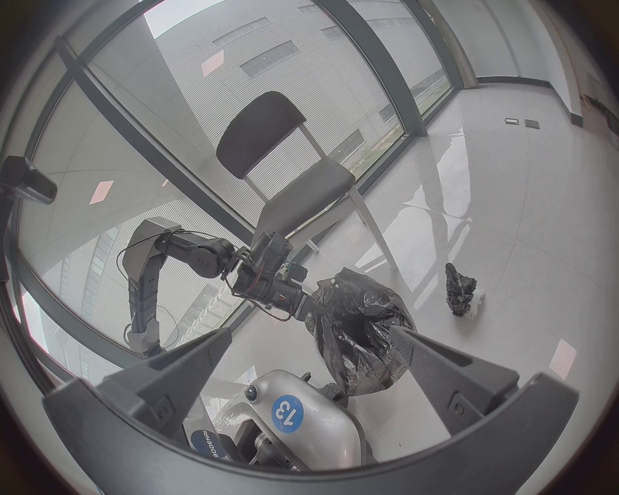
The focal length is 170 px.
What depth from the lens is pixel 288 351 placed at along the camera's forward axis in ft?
2.349

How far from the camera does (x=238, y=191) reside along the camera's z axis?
0.835m

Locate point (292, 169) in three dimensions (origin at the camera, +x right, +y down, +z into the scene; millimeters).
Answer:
(-88, -431, 867)

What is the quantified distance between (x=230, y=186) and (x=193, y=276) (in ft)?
1.913

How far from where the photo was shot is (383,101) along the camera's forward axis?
3.084 ft

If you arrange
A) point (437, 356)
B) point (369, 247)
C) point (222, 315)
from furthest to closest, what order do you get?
point (222, 315)
point (369, 247)
point (437, 356)

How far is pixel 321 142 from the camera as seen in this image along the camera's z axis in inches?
35.87

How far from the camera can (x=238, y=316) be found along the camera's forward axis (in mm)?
1033

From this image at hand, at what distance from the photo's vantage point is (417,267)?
1.878ft

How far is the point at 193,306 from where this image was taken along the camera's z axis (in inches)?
37.33

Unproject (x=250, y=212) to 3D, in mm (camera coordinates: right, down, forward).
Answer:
(-327, -202, 905)

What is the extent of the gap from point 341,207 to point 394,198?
61.2 cm

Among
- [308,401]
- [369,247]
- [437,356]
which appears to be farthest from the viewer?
[369,247]

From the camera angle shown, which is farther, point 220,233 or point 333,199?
point 220,233

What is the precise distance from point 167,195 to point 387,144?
1481 millimetres

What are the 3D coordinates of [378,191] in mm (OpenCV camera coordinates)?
(449, -367, 1001)

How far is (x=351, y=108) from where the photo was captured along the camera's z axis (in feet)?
2.902

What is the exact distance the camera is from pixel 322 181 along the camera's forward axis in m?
0.470

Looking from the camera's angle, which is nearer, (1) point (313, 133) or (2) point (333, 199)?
(2) point (333, 199)

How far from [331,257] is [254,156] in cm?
63.0

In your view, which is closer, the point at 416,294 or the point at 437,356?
the point at 437,356

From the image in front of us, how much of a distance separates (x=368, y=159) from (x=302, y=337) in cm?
121.3

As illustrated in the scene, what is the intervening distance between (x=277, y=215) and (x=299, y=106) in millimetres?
744
